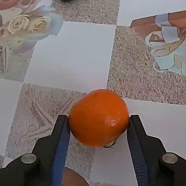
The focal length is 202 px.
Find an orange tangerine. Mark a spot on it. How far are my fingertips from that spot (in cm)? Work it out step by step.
Where the fingertips would meet: pixel (97, 124), depth ~ 12.9 cm
Orange tangerine: pixel (99, 118), depth ~ 10.4 cm
Ahead = object depth - fingertip depth = 10.4 - 12.9 = -2.5 cm
Right of the fingertips ~ 0.1 cm
Down from the fingertips ~ -1.1 cm
Total distance = sqrt(ahead**2 + right**2 + down**2) = sqrt((-2.5)**2 + 0.1**2 + (-1.1)**2) = 2.7 cm
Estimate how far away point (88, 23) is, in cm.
16.9
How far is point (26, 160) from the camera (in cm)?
7.5
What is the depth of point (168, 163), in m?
0.073
